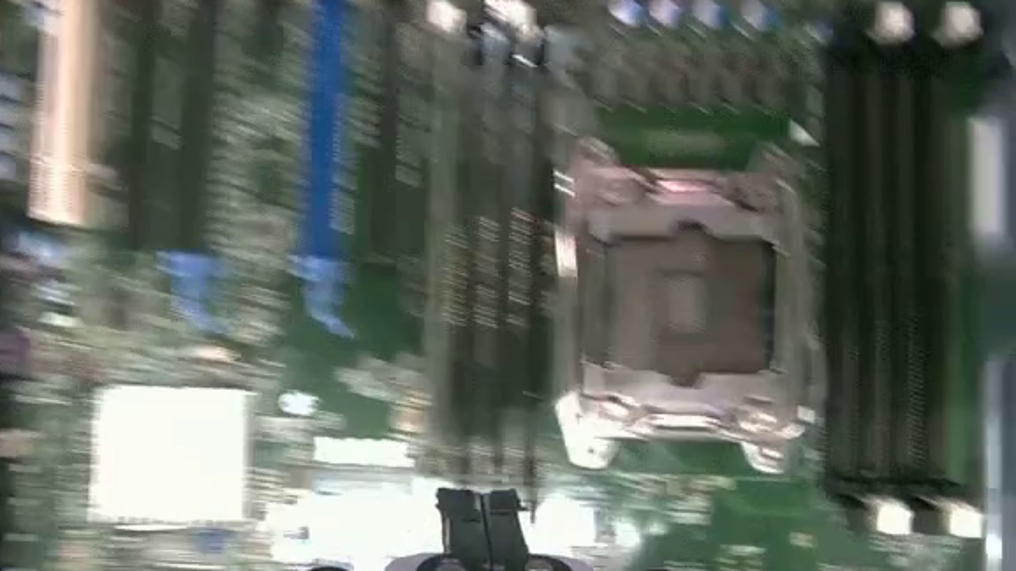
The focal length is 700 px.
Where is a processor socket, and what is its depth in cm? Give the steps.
Pixel: (685, 335)
Endpoints: (684, 171), (684, 437)
Apparent span = 437 - 171 = 266 px
True span ~ 8.3 cm
Depth = focal length * true span / apparent span = 700 * 8.3 / 266 = 21.8 cm
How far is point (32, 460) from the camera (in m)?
0.22
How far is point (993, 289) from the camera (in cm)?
20.8
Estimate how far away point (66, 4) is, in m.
0.22
